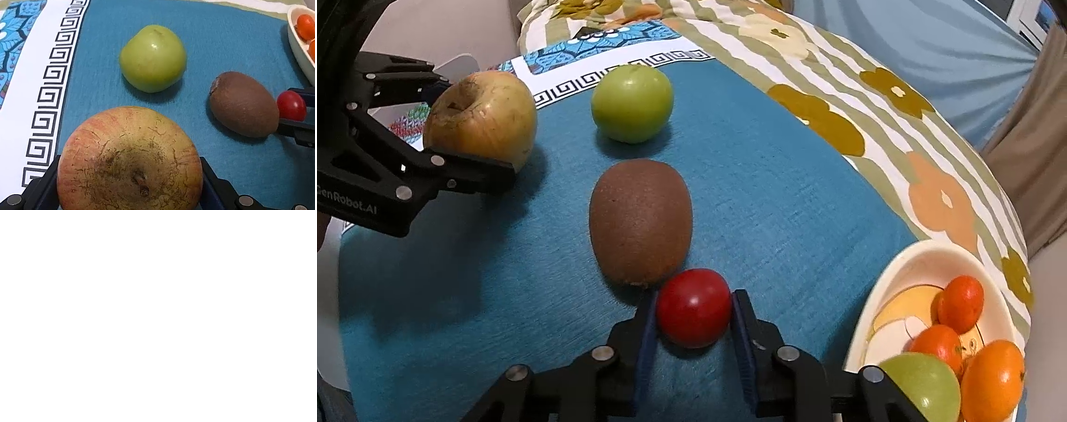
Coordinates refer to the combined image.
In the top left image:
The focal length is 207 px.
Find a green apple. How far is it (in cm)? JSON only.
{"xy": [151, 62], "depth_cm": 14.2}
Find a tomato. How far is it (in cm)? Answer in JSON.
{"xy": [290, 105], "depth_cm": 13.7}
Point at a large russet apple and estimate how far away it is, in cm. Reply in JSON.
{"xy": [128, 178], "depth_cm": 7.6}
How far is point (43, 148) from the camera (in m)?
0.151
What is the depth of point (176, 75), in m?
0.152
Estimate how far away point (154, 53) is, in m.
0.141
